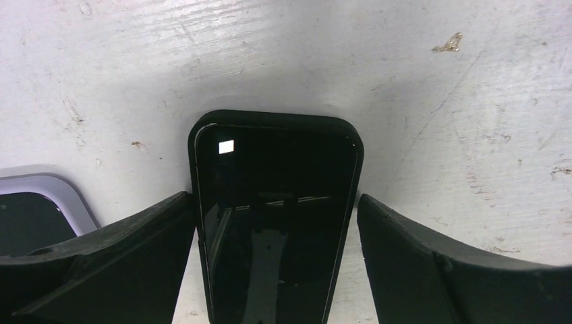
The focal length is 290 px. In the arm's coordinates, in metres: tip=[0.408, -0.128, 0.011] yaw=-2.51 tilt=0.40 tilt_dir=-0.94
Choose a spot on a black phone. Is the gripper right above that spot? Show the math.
Black phone: pixel (276, 161)
Where the gripper would land: (274, 198)
Gap right in the picture ≈ 0.002 m
Gap up in the picture ≈ 0.026 m
Picture right, in the arm's axes = (cos(yaw), sin(yaw)) = (cos(-2.51), sin(-2.51)) = (-0.807, -0.590)
Picture up, in the arm's axes = (-sin(yaw), cos(yaw)) = (0.590, -0.807)
Move = gap right × picture right + gap up × picture up = 0.002 × (-0.807, -0.590) + 0.026 × (0.590, -0.807) = (0.014, -0.022) m
New position = tip + move = (0.408, -0.128) + (0.014, -0.022) = (0.422, -0.150) m
Length of the move = √(0.014² + (-0.022)²) = 0.026 m
Lined up (within 0.02 m)? 0.026 ≥ 0.02, so no
